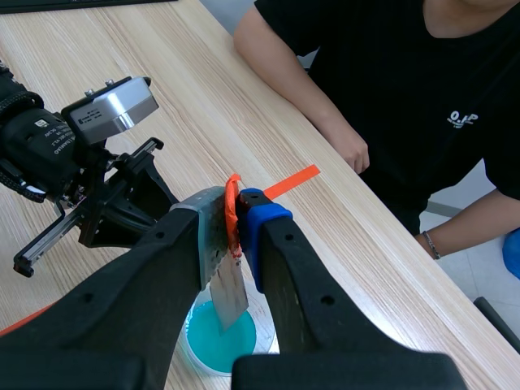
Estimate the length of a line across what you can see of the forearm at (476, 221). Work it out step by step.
Physical span ≈ 7.2 cm
Edges: (469, 207), (486, 241)
Span in the image = sqrt((486 - 469)^2 + (241 - 207)^2) = 38 px
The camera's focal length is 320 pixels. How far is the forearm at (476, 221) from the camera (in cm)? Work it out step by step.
Depth = focal length * physical span / span in the image = 320 * 7.2 / 38 = 60.6 cm
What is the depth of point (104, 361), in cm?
4.4
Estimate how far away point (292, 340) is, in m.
0.074
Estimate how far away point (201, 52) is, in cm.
63.1
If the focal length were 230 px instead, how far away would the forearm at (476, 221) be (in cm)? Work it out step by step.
Depth = focal length * physical span / span in the image = 230 * 7.2 / 38 = 43.6 cm
